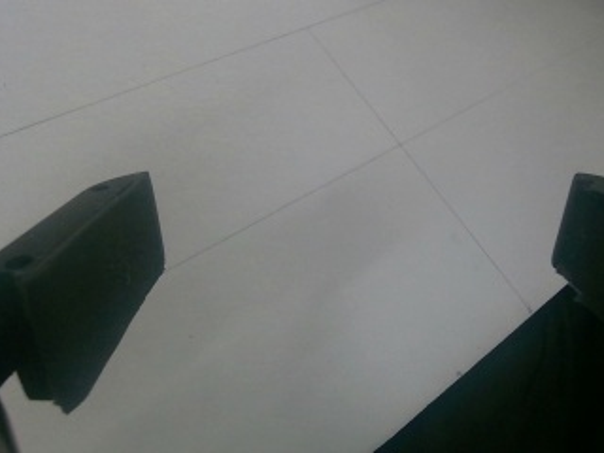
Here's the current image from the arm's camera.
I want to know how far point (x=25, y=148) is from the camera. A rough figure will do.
roughly 19 cm

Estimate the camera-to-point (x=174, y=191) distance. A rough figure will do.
roughly 19 cm

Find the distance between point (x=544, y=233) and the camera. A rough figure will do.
roughly 21 cm

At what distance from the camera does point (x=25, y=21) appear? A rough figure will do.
roughly 22 cm

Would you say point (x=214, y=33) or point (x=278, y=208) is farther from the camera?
point (x=214, y=33)

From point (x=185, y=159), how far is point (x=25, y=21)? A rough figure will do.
roughly 11 cm

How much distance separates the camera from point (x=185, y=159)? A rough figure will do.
roughly 20 cm

